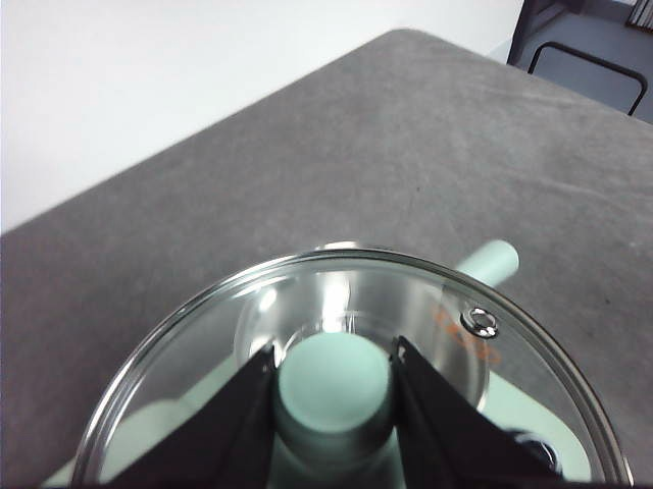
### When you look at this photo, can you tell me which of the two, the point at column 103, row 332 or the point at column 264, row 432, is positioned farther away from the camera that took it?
The point at column 103, row 332

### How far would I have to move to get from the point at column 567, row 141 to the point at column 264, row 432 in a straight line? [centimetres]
~68.7 centimetres

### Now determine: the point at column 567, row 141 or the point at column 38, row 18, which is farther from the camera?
The point at column 567, row 141

